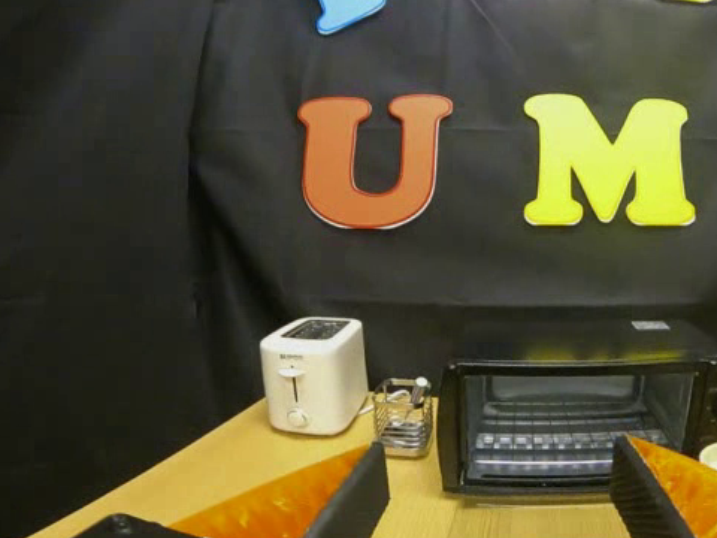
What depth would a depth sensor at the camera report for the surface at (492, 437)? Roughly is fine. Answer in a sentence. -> By my estimate, the surface at (492, 437) is 53 cm from the camera.
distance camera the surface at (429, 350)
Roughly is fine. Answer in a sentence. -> The scene depth at the surface at (429, 350) is 86 cm.
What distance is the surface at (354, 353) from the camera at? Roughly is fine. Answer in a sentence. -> The distance between the camera and the surface at (354, 353) comes out to 73 cm.
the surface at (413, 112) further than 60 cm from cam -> yes
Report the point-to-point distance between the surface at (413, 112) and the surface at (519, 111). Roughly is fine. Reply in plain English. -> Straight-line distance, the surface at (413, 112) to the surface at (519, 111): 20 cm.
